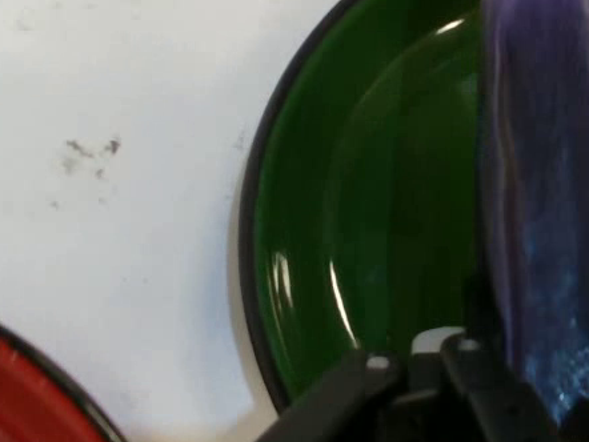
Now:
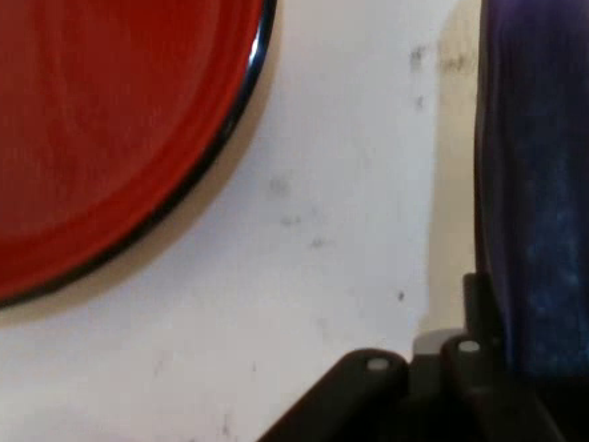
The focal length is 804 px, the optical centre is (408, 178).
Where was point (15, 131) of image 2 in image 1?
out of view
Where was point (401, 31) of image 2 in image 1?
out of view
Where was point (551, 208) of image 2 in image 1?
moved
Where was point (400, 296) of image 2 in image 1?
out of view
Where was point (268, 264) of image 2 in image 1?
out of view
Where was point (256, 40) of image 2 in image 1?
out of view
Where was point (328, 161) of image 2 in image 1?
out of view
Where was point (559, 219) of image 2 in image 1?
moved
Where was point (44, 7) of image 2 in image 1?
out of view
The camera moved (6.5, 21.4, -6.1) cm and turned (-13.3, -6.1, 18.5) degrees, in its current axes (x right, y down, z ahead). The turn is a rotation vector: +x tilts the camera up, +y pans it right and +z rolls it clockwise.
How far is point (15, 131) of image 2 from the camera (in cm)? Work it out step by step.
In image 1: out of view, so can't triangulate
Depth by eye: about 30.7 cm
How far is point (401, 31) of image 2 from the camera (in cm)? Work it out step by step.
In image 1: out of view, so can't triangulate
Depth by eye: about 30.7 cm
